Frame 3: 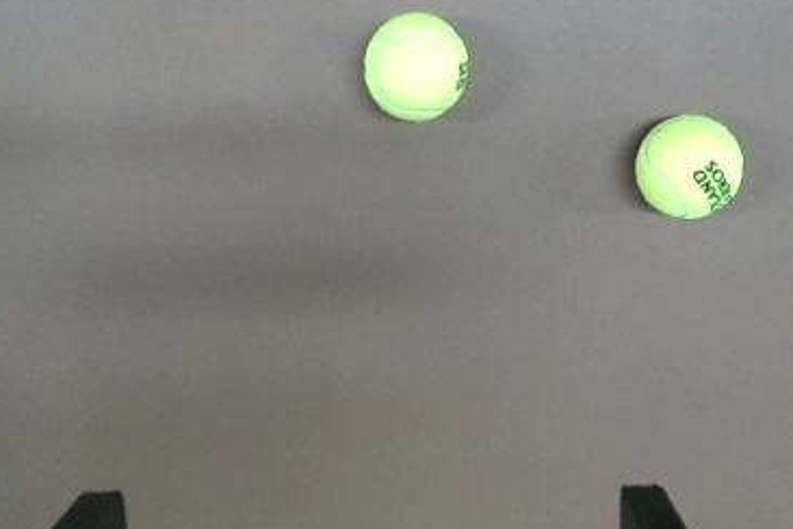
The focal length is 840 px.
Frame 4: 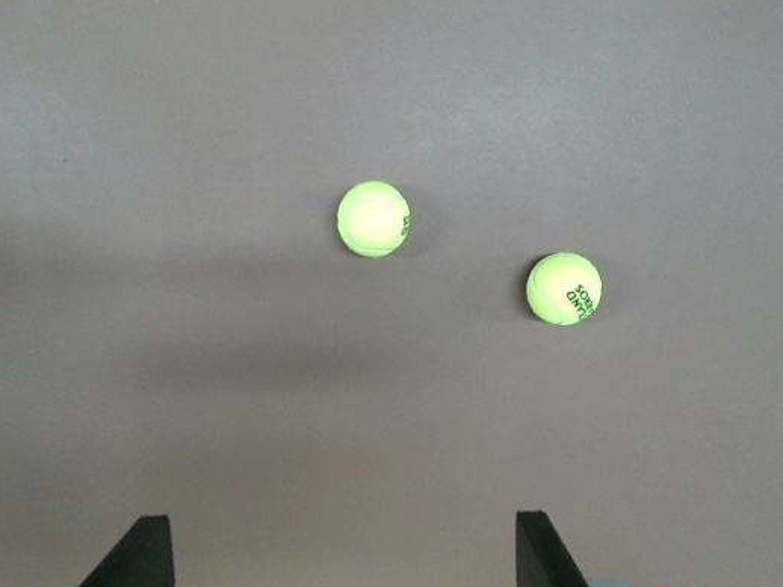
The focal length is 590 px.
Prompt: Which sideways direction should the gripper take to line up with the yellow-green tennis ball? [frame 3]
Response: right

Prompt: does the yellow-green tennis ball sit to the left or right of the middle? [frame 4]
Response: right

